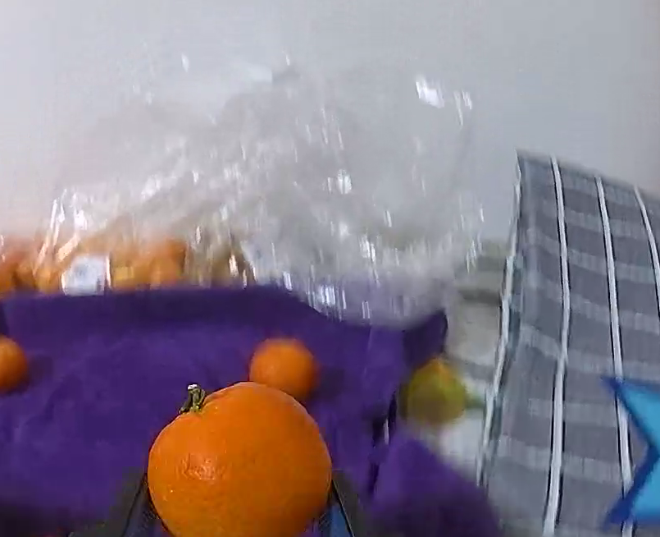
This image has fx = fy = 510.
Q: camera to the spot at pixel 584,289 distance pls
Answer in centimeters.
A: 31.5 centimeters
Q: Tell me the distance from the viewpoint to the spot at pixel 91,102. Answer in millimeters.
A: 485 millimeters
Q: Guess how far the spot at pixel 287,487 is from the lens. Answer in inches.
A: 3.7 inches
